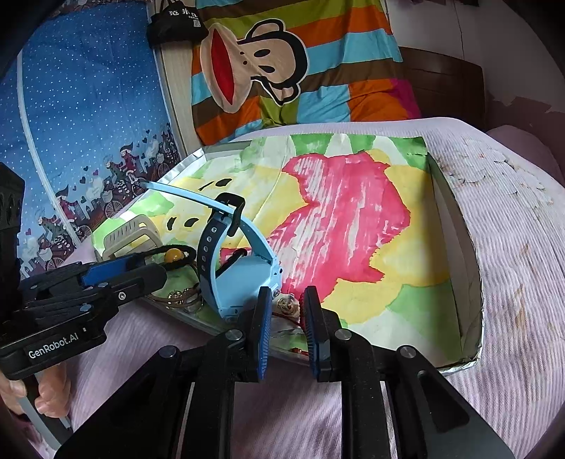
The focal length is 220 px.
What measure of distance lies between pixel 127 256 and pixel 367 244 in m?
0.20

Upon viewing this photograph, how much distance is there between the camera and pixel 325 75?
952 millimetres

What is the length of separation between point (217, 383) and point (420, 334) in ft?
0.39

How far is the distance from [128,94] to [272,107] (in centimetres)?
77.5

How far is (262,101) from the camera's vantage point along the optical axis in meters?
1.01

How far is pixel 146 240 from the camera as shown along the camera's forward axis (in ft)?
0.61

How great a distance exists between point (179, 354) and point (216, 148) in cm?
32.8

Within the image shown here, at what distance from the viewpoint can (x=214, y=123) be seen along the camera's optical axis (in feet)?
3.68

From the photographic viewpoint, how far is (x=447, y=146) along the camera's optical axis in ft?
0.71

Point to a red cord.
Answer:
[287, 318]

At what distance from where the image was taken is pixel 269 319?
9.3 centimetres

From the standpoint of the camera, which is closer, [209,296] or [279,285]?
[209,296]

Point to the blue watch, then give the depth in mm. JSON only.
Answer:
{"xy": [240, 279], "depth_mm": 140}

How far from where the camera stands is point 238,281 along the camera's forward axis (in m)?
0.14

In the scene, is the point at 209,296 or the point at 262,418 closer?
the point at 262,418

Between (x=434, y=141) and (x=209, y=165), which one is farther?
(x=209, y=165)

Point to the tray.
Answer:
(474, 282)

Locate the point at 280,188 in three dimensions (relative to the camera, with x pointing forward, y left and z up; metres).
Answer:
(0.246, 0.004, 0.057)

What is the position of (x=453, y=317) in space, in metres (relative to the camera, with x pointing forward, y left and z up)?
(0.102, -0.111, -0.052)

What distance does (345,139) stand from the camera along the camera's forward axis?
24.7 centimetres
